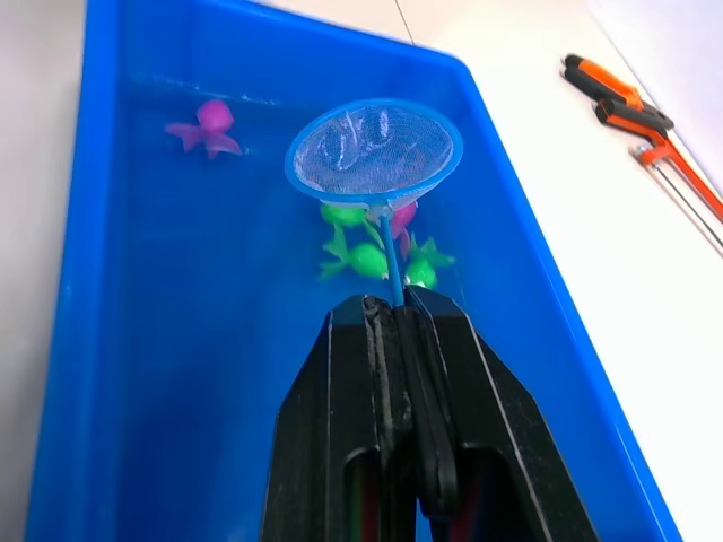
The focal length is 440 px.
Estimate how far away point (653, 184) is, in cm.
46.7
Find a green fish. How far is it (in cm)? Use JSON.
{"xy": [365, 259], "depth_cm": 22.1}
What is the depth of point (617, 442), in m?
0.172
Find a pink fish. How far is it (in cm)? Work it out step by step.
Position in the image: (215, 115)
Edge pixels: (184, 150), (233, 122)
Size in the image = sqrt((233 - 184)^2 + (150 - 122)^2) = 56 px
Physical size: about 2.8 cm
Distance = focal length * physical size / size in the image = 440 * 2.8 / 56 = 22.0 cm
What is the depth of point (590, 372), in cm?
18.4
